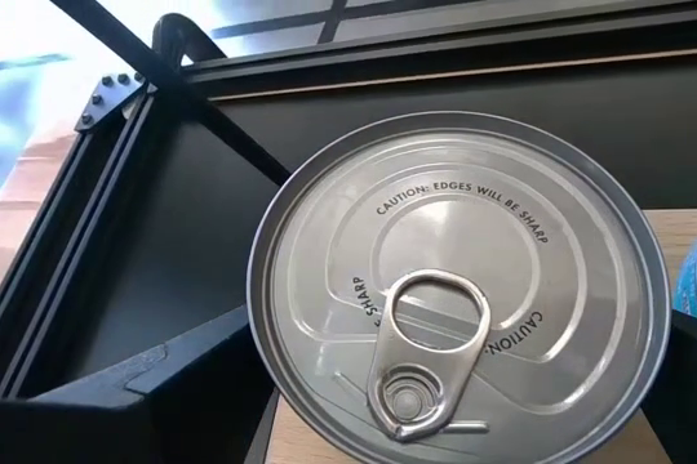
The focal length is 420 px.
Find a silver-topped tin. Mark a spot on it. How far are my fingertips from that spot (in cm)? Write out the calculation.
Where the fingertips would meet: pixel (450, 308), depth ≈ 11.0 cm
Silver-topped tin: pixel (461, 270), depth ≈ 8.8 cm
Forward = object depth − fingertip depth = 8.8 − 11.0 = -2.2 cm
Right of the fingertips ≈ 0.0 cm
Down from the fingertips ≈ -1.2 cm
Straight-line distance = √(forward² + right² + down²) = √((-2.2)² + 0.0² + (-1.2)²) = 2.5 cm
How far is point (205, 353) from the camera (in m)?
0.071
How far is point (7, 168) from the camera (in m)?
0.377
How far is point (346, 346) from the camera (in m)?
0.083
